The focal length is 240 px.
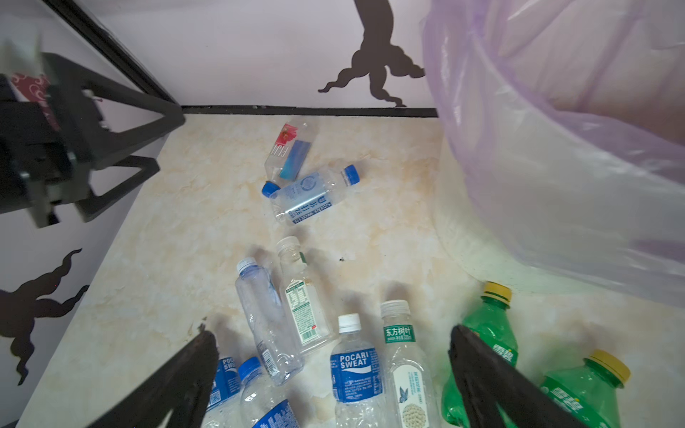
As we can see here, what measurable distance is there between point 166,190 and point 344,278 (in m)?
0.469

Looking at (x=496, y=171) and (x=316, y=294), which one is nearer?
(x=496, y=171)

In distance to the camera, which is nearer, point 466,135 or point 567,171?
point 567,171

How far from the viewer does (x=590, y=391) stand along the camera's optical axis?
246 millimetres

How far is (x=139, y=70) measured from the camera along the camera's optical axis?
599 millimetres

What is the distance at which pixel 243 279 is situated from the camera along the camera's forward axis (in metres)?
0.380

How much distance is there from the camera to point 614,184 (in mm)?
98

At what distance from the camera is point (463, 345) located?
8.6cm

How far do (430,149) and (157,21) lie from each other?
1.952 feet

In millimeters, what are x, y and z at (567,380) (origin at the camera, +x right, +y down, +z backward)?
(253, 178, -257)

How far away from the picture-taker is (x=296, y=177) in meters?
0.497

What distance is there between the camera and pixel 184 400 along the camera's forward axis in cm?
7.9

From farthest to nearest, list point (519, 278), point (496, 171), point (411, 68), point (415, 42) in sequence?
point (411, 68), point (415, 42), point (519, 278), point (496, 171)

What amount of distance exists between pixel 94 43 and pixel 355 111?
58.5 cm

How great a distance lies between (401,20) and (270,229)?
1.343 ft

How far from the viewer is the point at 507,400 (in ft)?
0.213

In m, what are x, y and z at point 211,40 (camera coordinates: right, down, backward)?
(-0.252, -0.316, -0.498)
